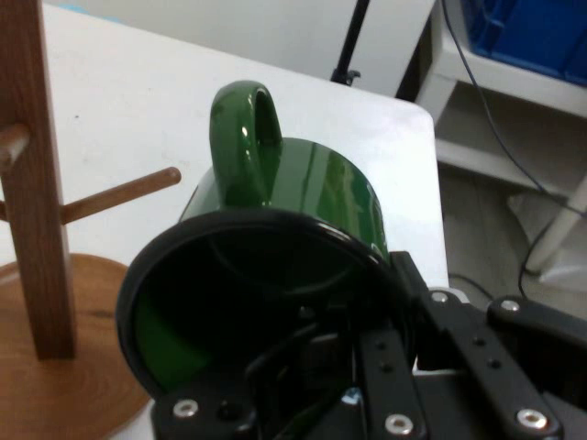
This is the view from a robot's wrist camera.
Estimate the camera's range to the peg seen at (120, 194). [mm] Roughly is fine. Return JSON.
Answer:
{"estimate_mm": 275}
The peg seen at (120, 194) to the point at (457, 151), how far? [mm] Roughly is fine. Return JSON.
Answer:
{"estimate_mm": 1181}
Which one is more in the foreground, the point at (443, 271) or the point at (509, 66)? Return JSON.
Answer:
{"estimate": "point at (443, 271)"}
Check whether the point at (107, 406) lies at a greater depth than the point at (304, 225). Return JSON.
Answer:
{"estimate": true}
Out of the point at (457, 151) and the point at (351, 141), which one is the farther away? Return JSON.
Answer:
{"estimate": "point at (457, 151)"}
